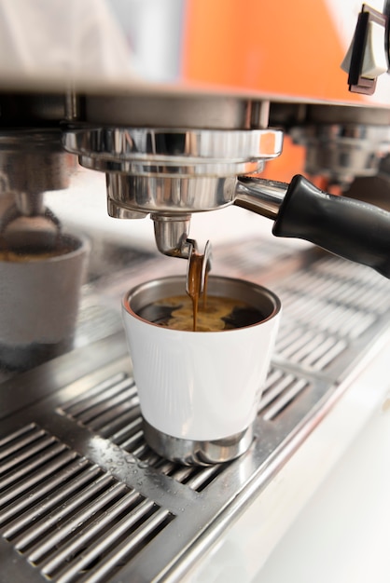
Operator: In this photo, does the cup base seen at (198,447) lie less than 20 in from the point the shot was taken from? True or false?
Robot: True.
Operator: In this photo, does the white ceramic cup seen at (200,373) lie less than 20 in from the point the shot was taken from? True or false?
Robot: True.
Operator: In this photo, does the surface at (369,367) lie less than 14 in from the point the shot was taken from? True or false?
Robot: False.
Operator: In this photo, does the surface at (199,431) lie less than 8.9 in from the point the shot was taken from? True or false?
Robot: False.
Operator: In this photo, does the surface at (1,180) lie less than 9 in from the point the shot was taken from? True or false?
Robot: False.
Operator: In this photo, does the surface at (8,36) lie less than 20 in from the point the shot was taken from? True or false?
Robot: True.
